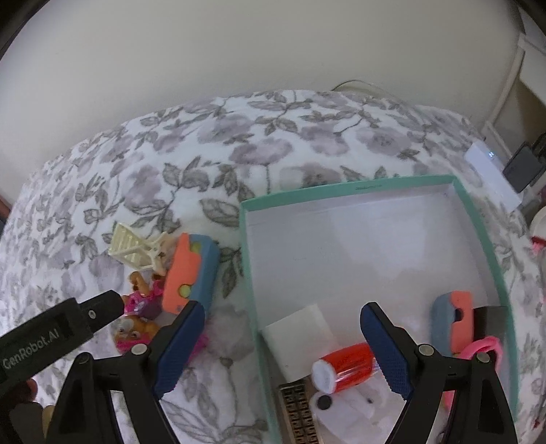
**Question:** Estimate depth: the white block at x=298, y=334.
**Answer:** 5.1 inches

**Question:** distance from camera to the red cylinder at x=349, y=367?
**Answer:** 3.9 inches

**Question:** Based on this photo, what's the distance between the white block at x=298, y=334 and pixel x=175, y=262?
**Answer:** 4.5 inches

**Question:** From where the camera is, is pixel x=119, y=209 the more distant one compared to pixel x=286, y=97?
**Answer:** no

**Question:** Give an estimate of the distance between the red cylinder at x=349, y=367 and pixel x=257, y=234.
**Answer:** 5.1 inches

**Question:** Looking at this photo, what's the depth of pixel x=175, y=262?
**Answer:** 6.8 inches

**Question:** How far are pixel x=276, y=429 and pixel x=286, y=97 from each other?
**Answer:** 15.8 inches

